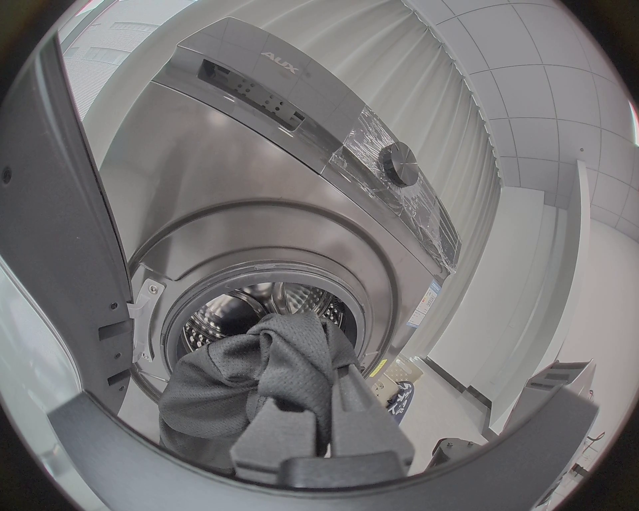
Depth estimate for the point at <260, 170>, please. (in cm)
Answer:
14.4cm
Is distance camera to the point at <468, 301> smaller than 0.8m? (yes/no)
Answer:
no
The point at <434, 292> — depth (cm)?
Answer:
33.1cm
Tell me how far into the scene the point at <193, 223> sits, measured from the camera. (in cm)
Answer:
14.2cm
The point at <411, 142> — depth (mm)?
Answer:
810mm
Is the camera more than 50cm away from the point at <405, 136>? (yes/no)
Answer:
yes
